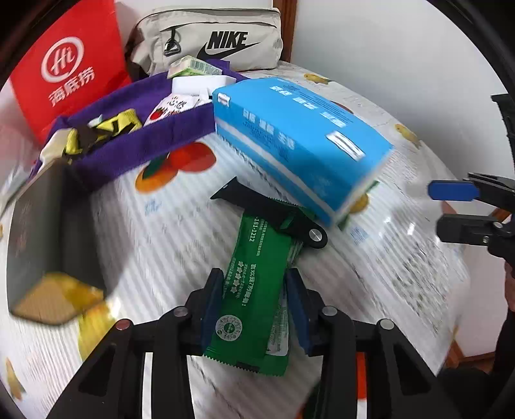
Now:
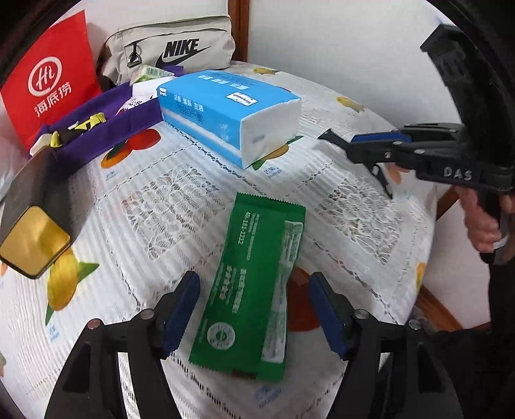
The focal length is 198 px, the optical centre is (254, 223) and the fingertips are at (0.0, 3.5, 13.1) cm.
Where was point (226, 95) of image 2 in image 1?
[325, 133]
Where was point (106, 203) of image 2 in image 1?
[150, 252]
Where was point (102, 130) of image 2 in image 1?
[135, 139]
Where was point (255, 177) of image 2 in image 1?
[343, 242]
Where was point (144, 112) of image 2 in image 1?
[192, 121]
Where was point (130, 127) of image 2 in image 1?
[173, 138]
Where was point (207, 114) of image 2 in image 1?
[298, 155]
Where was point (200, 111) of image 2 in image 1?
[288, 147]
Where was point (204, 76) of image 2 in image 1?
[278, 88]
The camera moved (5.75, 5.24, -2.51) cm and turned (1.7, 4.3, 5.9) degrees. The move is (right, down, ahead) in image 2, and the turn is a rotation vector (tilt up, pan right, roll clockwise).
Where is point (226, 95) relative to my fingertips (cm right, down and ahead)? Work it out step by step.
Same point in image 1: (325, 133)
Lens distortion: too large to triangulate
Depth by eye ≈ 14.8 cm
Right of the camera ≈ -2.5 cm
Down from the camera ≈ -11.4 cm
From the fingertips = (right, down, depth) - fingertips = (-2.5, -11.4, 14.8) - (0.0, 3.5, 13.1) = (-2.5, -14.9, 1.7) cm
Is that point where the fingertips would close? no
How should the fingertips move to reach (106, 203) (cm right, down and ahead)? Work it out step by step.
Same point in image 1: (150, 252)
Lens distortion: too large to triangulate
Depth by eye ≈ 15.0 cm
Right of the camera ≈ -14.2 cm
Down from the camera ≈ -1.9 cm
From the fingertips = (right, down, depth) - fingertips = (-14.2, -1.9, 15.0) - (0.0, 3.5, 13.1) = (-14.2, -5.4, 1.9) cm
Is that point where the fingertips would close? no
